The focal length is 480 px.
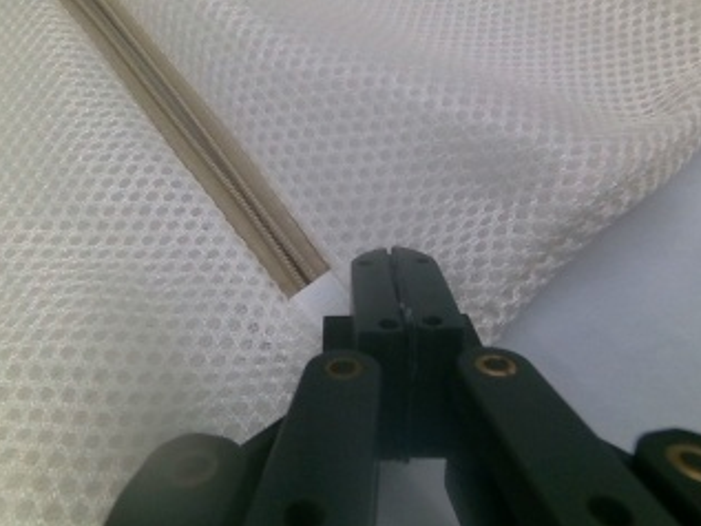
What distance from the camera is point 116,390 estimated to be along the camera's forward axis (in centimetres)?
8.2

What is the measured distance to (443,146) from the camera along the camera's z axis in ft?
0.349

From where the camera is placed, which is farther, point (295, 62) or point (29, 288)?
point (295, 62)

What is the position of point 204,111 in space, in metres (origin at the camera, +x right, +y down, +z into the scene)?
(-0.039, -0.040, 0.127)

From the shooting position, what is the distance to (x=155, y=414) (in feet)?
0.265

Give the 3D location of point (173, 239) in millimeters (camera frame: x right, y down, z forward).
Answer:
(-37, -5, 99)

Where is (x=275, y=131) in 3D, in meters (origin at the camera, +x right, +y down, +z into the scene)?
(-0.018, -0.032, 0.117)

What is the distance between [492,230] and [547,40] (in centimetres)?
9.5

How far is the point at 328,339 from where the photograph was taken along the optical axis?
8.0 centimetres

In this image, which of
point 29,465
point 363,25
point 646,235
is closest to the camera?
point 29,465

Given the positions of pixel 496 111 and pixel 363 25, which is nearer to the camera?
pixel 496 111

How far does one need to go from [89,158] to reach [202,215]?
34 millimetres

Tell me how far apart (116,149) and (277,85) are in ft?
0.139

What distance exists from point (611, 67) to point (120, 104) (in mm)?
141

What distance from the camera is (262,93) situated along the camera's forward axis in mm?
123

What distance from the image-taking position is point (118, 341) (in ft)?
0.283

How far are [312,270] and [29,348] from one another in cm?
5.3

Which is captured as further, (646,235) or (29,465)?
(646,235)

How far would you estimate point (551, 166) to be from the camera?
10.1 cm

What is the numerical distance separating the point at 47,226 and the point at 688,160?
0.162m

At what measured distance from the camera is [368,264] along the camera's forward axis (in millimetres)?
91

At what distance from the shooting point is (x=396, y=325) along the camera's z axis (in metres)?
0.075

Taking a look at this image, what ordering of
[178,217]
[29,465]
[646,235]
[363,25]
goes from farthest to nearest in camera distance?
[363,25] > [646,235] > [178,217] > [29,465]
